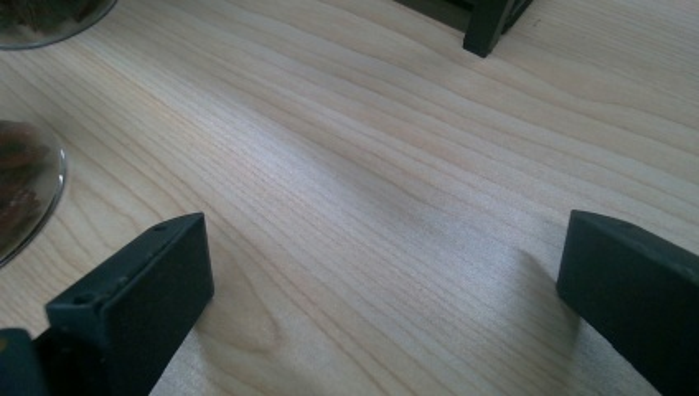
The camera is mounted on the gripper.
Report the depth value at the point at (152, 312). about 6.1 cm
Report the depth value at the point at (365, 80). about 13.0 cm
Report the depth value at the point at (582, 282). about 7.7 cm
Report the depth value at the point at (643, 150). about 11.6 cm
